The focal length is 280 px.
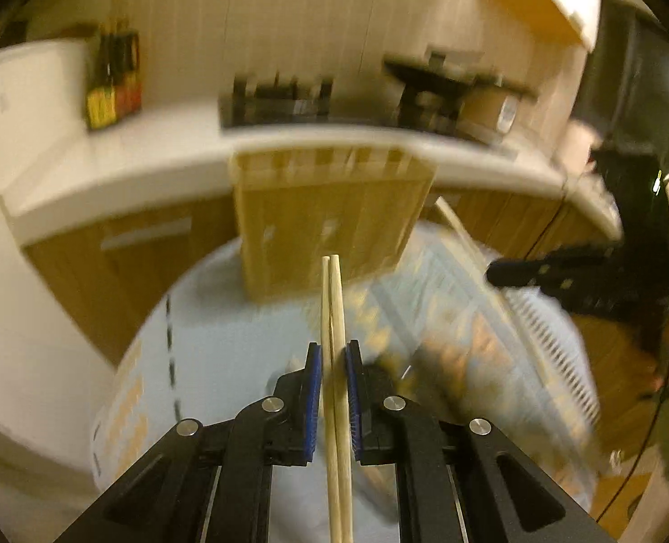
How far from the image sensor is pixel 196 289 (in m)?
0.292

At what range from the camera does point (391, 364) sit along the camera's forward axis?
0.853 ft

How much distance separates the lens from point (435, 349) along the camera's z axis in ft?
0.912

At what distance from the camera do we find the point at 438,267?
372 millimetres

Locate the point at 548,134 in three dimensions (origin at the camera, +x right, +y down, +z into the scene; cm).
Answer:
(113.7, -75.2, 101.1)

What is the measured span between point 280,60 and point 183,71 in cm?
29.8

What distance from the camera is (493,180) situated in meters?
0.498

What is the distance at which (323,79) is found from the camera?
0.754 metres

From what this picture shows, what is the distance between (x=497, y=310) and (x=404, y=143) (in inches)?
12.19

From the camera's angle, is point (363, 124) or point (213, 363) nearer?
point (213, 363)

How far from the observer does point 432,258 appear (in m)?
0.383

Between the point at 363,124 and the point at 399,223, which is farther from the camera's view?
the point at 363,124

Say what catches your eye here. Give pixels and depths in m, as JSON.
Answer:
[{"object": "slotted wooden organizer", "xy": [330, 219], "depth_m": 0.233}, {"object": "white counter", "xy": [124, 169], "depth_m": 0.254}]

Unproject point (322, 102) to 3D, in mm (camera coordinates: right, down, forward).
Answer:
(-28, -393, 556)

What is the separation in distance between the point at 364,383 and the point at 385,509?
0.170 meters

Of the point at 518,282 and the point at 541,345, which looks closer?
the point at 518,282

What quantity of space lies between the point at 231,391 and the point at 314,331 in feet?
0.339

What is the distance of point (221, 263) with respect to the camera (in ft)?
1.062
